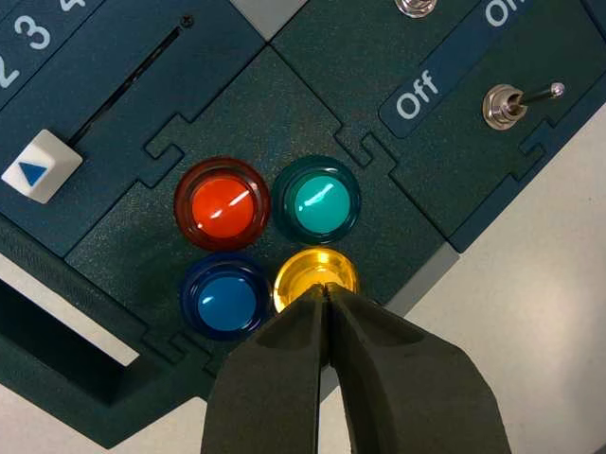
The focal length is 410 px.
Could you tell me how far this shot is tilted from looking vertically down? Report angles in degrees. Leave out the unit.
17
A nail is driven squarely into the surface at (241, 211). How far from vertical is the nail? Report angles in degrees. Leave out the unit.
7
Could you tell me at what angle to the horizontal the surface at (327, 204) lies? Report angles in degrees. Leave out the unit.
1
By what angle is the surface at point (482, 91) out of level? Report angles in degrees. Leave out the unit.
5
